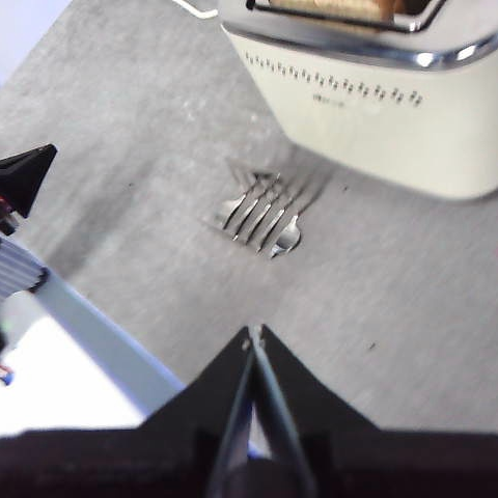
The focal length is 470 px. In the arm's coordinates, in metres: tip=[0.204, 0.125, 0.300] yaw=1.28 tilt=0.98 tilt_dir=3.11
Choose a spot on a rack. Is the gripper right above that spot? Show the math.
Rack: pixel (267, 205)
Going straight down, the gripper lands at: (390, 478)
Gap right in the image ≈ -0.090 m
Gap up in the image ≈ 0.269 m
Image right, in the arm's axes = (cos(yaw), sin(yaw)) = (cos(1.28), sin(1.28)) = (0.287, 0.958)
Image up, in the arm's axes = (-sin(yaw), cos(yaw)) = (-0.958, 0.287)
Move = gap right * image right + gap up * image up = -0.090 * (0.287, 0.958) + 0.269 * (-0.958, 0.287) = (-0.284, -0.009) m
Goal = tip + move = (0.204, 0.125) + (-0.284, -0.009) = (-0.080, 0.116) m
Length of the move = sqrt((-0.284)^2 + (-0.009)^2) = 0.284 m
Lined up (within 0.02 m)? 0.284 >= 0.02, so no
